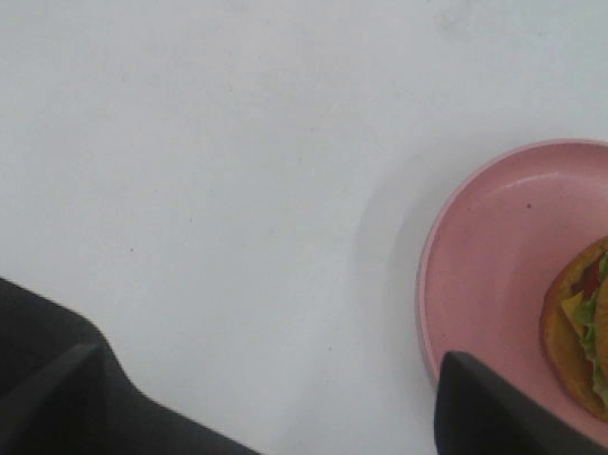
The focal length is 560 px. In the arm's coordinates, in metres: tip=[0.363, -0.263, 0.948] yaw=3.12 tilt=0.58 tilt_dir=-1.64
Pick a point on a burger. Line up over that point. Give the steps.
Burger: pixel (606, 335)
Spot straight below the gripper: (258, 372)
Gap right in the image ≈ 0.158 m
Gap up in the image ≈ 0.017 m
Image right, in the arm's axes = (cos(yaw), sin(yaw)) = (cos(3.12), sin(3.12)) = (-1.000, 0.022)
Image up, in the arm's axes = (-sin(yaw), cos(yaw)) = (-0.022, -1.000)
Move = gap right · image right + gap up · image up = 0.158 · (-1.000, 0.022) + 0.017 · (-0.022, -1.000) = (-0.158, -0.014) m
Target = tip + move = (0.363, -0.263) + (-0.158, -0.014) = (0.205, -0.277) m
Distance to move = √((-0.158)² + (-0.014)²) = 0.159 m
Already lined up (within 0.02 m)? 0.159 ≥ 0.02, so no
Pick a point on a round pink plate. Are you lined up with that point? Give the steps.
Round pink plate: pixel (481, 251)
Spot straight below the gripper: (258, 372)
Gap right in the image ≈ 0.132 m
Gap up in the image ≈ 0.070 m
Image right, in the arm's axes = (cos(yaw), sin(yaw)) = (cos(3.12), sin(3.12)) = (-1.000, 0.022)
Image up, in the arm's axes = (-sin(yaw), cos(yaw)) = (-0.022, -1.000)
Move = gap right · image right + gap up · image up = 0.132 · (-1.000, 0.022) + 0.070 · (-0.022, -1.000) = (-0.134, -0.067) m
Target = tip + move = (0.363, -0.263) + (-0.134, -0.067) = (0.229, -0.330) m
Distance to move = √((-0.134)² + (-0.067)²) = 0.150 m
Lined up (within 0.02 m)? 0.150 ≥ 0.02, so no
